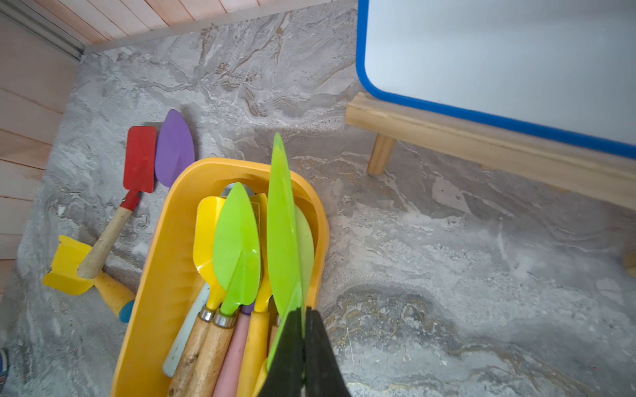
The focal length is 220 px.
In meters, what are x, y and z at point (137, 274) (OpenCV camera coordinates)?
(-0.229, 0.100, 0.304)

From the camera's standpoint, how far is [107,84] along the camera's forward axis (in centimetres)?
41.9

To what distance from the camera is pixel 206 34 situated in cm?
34.7

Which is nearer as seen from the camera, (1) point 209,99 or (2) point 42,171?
(1) point 209,99

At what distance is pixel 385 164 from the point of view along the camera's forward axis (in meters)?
0.20

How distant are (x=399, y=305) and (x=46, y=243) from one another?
57.2 centimetres

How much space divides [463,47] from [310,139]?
15.9 centimetres

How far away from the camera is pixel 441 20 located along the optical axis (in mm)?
110

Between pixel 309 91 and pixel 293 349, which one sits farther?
pixel 309 91

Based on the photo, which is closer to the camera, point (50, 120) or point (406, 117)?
point (406, 117)

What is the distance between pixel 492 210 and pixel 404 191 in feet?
0.23

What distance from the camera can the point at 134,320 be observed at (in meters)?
0.20

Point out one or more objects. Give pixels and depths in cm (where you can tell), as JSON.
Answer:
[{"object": "whiteboard", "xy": [500, 51], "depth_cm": 10.5}, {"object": "storage box", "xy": [154, 275], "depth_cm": 21.4}, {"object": "green shovel", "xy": [283, 223]}]

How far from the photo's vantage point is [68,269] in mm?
335

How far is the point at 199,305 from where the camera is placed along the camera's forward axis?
23.1cm

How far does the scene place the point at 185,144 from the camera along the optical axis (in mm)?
300

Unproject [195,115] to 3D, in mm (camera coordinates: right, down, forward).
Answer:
(-159, -108, 322)

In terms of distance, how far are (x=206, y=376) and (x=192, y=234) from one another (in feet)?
0.40
